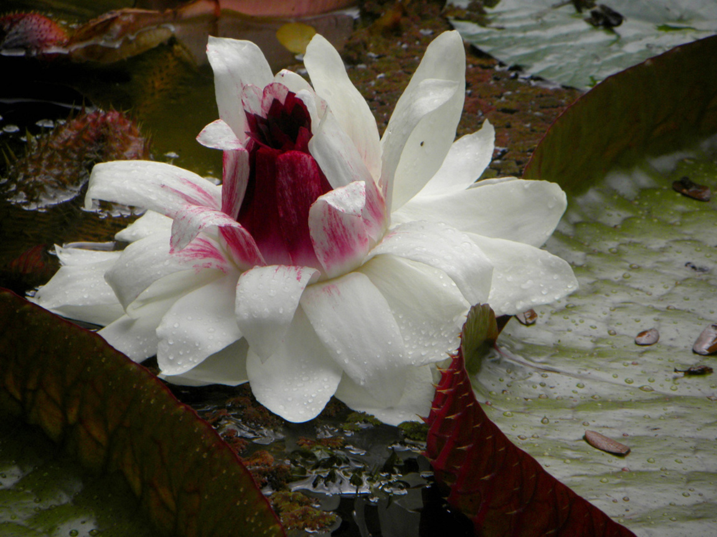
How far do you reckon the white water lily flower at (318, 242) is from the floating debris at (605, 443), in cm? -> 15.7 cm
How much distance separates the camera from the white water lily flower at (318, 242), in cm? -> 37.6 cm
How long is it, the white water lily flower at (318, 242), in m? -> 0.254 m
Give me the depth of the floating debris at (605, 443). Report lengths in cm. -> 36.9 cm
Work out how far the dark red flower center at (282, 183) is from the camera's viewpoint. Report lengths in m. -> 0.386 m
